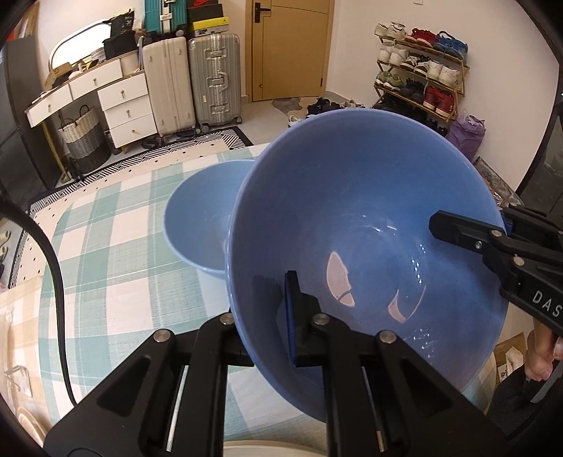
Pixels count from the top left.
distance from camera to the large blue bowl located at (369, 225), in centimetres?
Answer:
16.2cm
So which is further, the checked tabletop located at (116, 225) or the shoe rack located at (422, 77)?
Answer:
the shoe rack
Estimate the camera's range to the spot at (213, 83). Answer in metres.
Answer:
1.392m
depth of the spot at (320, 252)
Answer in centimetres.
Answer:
15.2cm
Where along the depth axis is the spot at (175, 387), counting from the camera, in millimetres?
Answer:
50mm
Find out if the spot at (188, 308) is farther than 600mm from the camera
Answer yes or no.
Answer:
no
